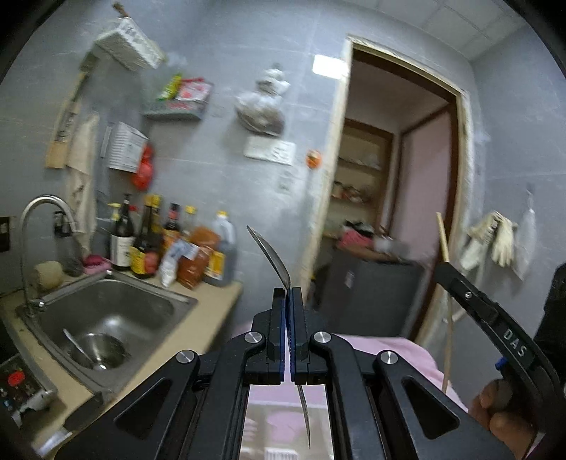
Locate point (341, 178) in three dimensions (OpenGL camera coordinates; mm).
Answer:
(577, 610, -2094)

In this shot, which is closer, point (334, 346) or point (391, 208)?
point (334, 346)

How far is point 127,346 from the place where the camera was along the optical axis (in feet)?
1.41

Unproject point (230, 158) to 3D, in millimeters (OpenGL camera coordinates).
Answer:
(-200, 296, -749)

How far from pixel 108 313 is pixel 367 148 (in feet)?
7.99

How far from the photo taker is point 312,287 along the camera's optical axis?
6.160 ft

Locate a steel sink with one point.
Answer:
[103,318]

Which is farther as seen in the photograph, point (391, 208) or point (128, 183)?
point (391, 208)

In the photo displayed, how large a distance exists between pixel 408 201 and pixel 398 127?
90.9 centimetres

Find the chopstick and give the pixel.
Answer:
[449, 336]

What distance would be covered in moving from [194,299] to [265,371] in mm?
579

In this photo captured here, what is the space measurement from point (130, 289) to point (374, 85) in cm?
219.5

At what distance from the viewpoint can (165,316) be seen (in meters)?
0.53

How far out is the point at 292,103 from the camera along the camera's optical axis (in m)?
0.72

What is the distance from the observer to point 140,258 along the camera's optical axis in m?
0.57

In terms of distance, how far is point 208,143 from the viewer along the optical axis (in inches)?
29.17

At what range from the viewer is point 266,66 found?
69.7 cm

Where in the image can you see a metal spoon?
[271, 256]

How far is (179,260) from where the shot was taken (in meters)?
0.65

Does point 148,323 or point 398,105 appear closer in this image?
point 148,323

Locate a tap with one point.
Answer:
[46, 198]
